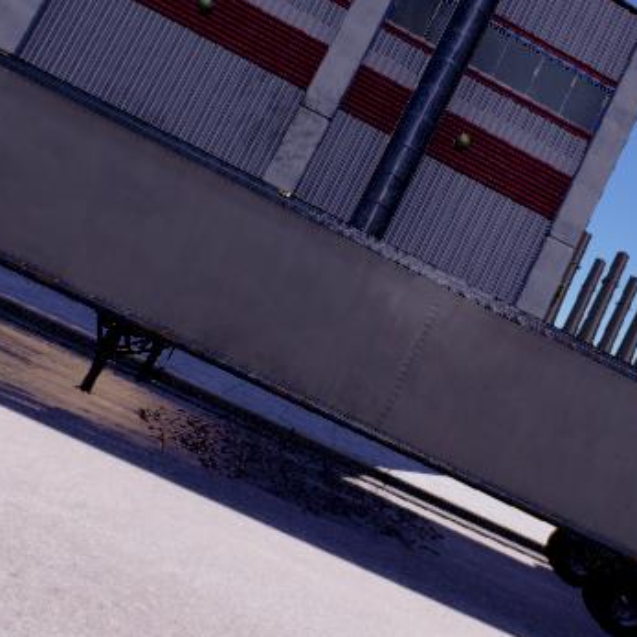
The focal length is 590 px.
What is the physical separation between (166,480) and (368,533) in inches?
119

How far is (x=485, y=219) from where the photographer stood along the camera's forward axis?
16696mm

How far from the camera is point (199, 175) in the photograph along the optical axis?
9.43m

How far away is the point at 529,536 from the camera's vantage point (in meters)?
11.9

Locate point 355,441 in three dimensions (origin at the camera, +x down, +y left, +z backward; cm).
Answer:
(294, -97, -1409)

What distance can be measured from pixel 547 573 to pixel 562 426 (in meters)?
3.80

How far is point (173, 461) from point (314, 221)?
3993 mm

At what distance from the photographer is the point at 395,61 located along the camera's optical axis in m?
16.9

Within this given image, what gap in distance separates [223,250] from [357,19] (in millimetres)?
10876

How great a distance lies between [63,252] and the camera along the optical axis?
9551 mm

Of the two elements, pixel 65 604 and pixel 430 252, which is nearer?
pixel 65 604

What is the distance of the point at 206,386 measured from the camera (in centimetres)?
1255

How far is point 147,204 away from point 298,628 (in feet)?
21.6

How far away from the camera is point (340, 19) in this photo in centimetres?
1705

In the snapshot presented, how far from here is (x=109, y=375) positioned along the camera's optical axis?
36.9 feet

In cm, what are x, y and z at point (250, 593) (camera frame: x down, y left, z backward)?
(248, 56, -548)

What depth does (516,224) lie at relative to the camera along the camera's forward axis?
16.6 meters

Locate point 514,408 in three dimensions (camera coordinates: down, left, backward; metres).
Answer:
(1.42, -3.13, -8.87)

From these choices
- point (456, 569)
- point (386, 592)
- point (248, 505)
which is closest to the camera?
point (386, 592)

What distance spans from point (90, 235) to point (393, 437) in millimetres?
5461

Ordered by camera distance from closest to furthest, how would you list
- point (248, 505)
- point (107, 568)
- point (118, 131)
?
point (107, 568) → point (248, 505) → point (118, 131)

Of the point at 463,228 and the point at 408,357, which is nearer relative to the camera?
the point at 408,357

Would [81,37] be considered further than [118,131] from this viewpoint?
Yes
